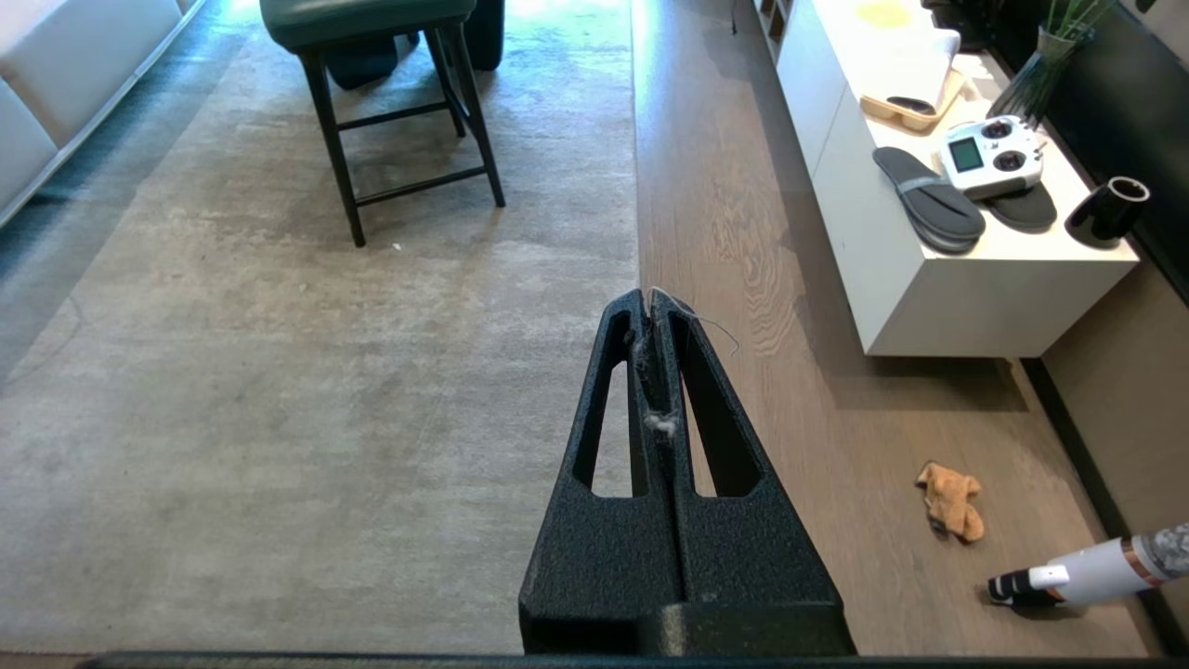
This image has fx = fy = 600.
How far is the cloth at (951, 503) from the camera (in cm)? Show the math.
Real size: about 12.0 cm
Endpoints: (939, 529), (966, 474)
Size in the image = sqrt((966 - 939)^2 + (529 - 474)^2) = 61 px
Distance = focal length * real size / size in the image = 600 * 12.0 / 61 = 118.0 cm
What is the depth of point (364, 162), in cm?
183.0
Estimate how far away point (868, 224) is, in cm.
127.4
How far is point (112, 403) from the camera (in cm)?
133.3
